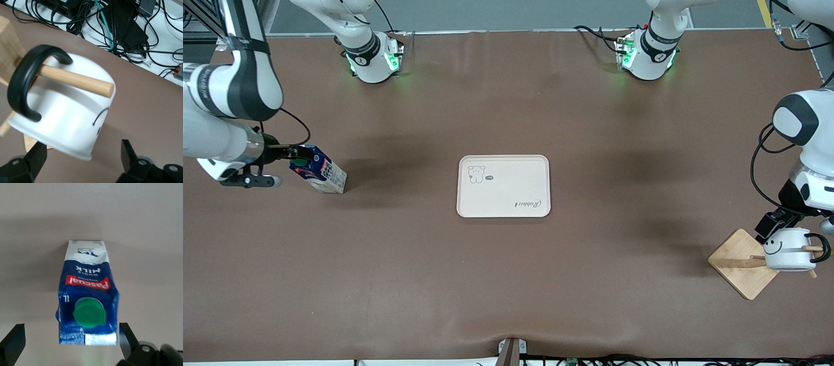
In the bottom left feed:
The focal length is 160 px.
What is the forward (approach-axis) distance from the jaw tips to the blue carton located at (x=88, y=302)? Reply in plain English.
The axial distance from the jaws to the blue carton located at (x=88, y=302) is 1.2 cm.
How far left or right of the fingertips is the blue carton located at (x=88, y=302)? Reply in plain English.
I need to move sideways to line up with the blue carton located at (x=88, y=302), and the move is 1.7 cm right.
